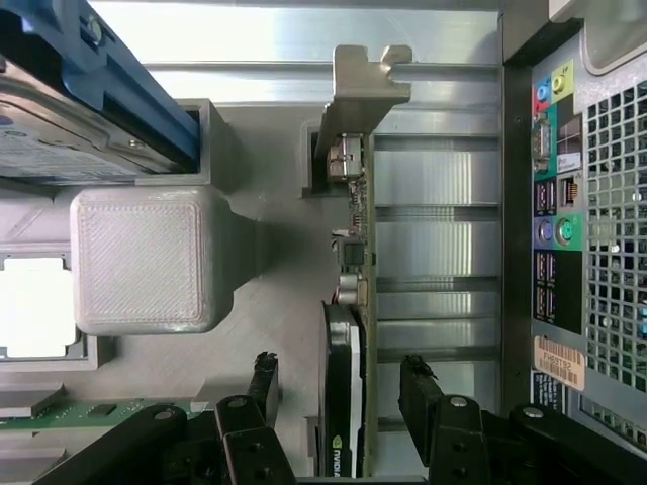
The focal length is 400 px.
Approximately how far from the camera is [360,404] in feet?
0.46

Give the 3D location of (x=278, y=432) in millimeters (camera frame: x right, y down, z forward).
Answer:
(-24, 102, 216)

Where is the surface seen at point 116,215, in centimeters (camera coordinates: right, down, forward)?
(-3.8, -0.6, 7.4)

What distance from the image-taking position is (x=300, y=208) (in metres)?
0.21

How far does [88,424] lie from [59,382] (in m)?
0.04

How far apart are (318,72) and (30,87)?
0.16 meters

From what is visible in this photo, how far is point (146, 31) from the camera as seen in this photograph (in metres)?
0.22

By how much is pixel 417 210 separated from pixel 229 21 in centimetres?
14.7

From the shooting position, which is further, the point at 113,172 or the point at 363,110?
the point at 113,172

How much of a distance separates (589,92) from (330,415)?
16.8 cm

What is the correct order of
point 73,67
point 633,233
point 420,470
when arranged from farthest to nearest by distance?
point 420,470 → point 633,233 → point 73,67

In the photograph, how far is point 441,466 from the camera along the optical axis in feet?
0.25

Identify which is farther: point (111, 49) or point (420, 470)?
point (420, 470)

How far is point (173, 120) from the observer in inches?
5.74

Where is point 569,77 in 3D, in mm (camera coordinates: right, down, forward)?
(111, -76, 177)

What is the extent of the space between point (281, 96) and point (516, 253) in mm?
151

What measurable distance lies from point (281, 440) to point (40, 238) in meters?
0.17

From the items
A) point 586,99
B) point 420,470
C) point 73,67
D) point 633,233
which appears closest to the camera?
point 73,67

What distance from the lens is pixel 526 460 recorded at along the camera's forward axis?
0.288 ft

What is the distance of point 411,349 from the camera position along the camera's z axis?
223 millimetres

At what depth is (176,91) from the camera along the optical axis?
0.22 m

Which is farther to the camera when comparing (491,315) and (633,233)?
(491,315)

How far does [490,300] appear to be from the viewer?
22.4 cm
